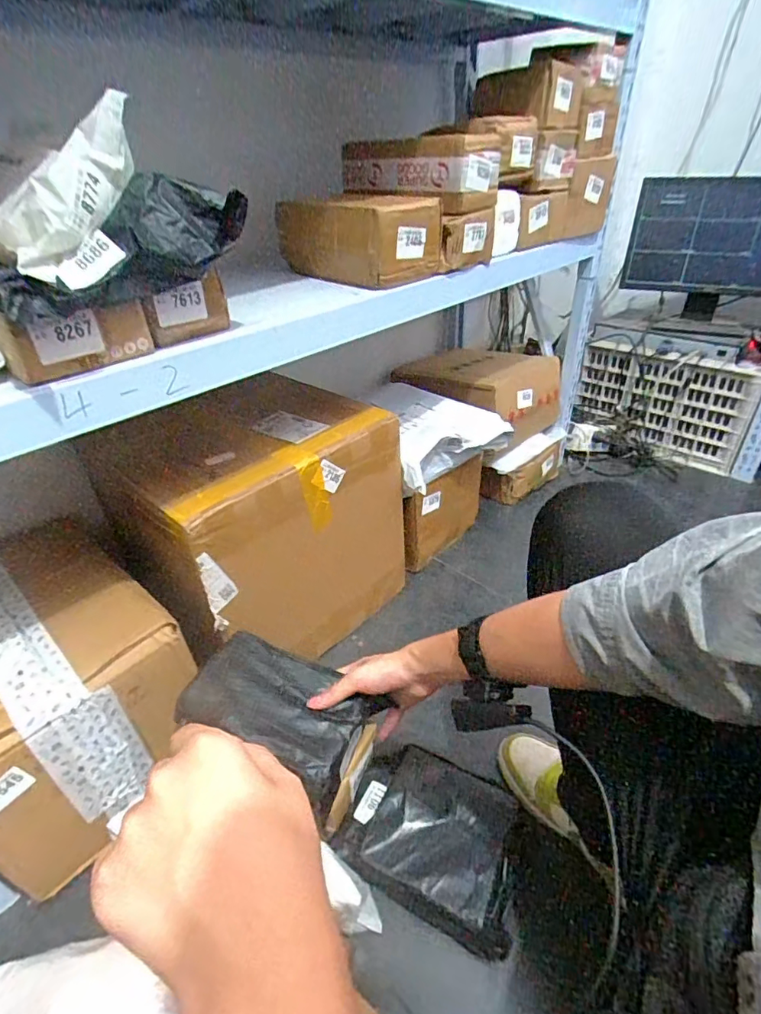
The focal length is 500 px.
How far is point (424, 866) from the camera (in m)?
0.65
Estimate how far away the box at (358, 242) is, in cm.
80.3
